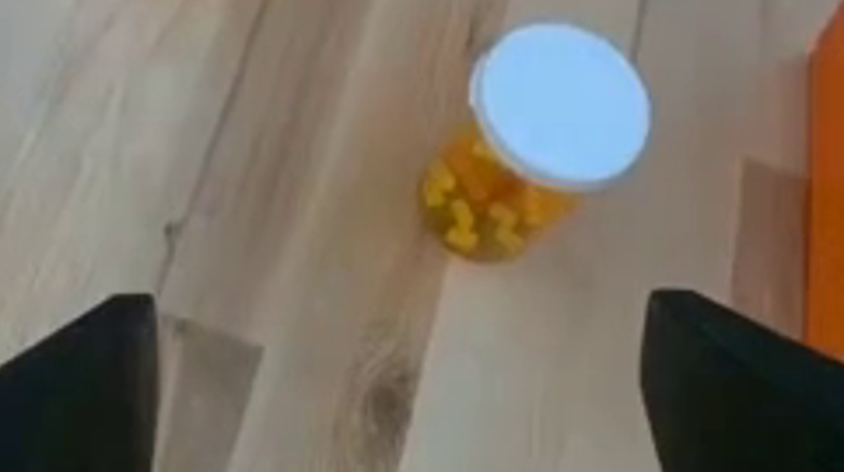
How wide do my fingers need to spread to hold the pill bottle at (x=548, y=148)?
38 mm

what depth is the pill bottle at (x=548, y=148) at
278 mm

